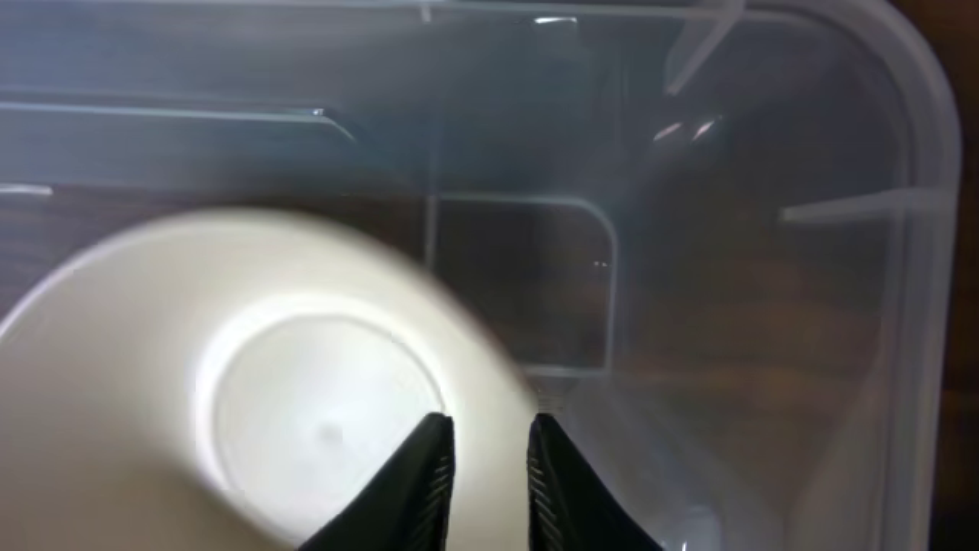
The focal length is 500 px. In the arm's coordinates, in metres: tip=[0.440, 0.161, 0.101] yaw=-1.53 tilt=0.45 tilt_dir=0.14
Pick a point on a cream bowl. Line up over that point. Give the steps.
Cream bowl: pixel (230, 400)
Spot straight below the gripper: (498, 363)
Gap right in the image: about -0.091 m
Gap up in the image: about -0.007 m
Image right, in the arm's axes = (cos(yaw), sin(yaw)) = (cos(-1.53), sin(-1.53)) = (0.041, -0.999)
Image up, in the arm's axes = (-sin(yaw), cos(yaw)) = (0.999, 0.041)
Move = gap right * image right + gap up * image up = -0.091 * (0.041, -0.999) + (-0.007) * (0.999, 0.041) = (-0.011, 0.091) m
Goal = tip + move = (0.440, 0.161) + (-0.011, 0.091) = (0.429, 0.252) m
Length of the move = sqrt((-0.011)^2 + 0.091^2) = 0.092 m
Lined up before moving (within 0.02 m)? 0.092 >= 0.02, so no
